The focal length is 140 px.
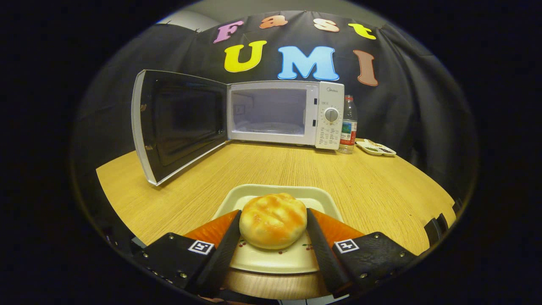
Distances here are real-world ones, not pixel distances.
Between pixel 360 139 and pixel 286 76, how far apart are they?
0.583 metres

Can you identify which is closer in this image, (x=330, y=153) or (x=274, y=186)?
(x=274, y=186)

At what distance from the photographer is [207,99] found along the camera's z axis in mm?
328

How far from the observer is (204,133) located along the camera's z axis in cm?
35.1

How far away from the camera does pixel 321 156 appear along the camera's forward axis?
15.41 inches

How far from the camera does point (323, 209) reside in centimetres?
17.7

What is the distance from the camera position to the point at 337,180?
256 mm

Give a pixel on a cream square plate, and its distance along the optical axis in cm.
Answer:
(271, 189), 20.2 cm

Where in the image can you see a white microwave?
[330,114]

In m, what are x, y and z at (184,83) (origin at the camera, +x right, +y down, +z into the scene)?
(-0.195, -0.184, 0.209)

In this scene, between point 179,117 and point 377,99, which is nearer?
point 179,117

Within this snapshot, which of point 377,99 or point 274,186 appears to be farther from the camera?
point 377,99

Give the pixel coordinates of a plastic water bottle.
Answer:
[348, 125]

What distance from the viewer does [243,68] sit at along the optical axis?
687mm

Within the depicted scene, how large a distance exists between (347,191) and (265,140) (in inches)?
13.27

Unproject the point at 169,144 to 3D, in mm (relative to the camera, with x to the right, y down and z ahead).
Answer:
(-212, -31, 219)

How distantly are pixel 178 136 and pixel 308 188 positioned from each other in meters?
0.285

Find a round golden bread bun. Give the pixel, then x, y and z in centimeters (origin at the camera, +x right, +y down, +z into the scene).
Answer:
[273,222], at (-0.1, 6.0, 10.1)

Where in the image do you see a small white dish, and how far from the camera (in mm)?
(376, 149), 457 mm

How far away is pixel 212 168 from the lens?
0.997 ft

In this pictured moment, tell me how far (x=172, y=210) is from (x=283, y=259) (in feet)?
0.566

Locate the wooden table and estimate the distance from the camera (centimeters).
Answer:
[296,165], 32.9 centimeters

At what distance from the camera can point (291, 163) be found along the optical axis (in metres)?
0.340
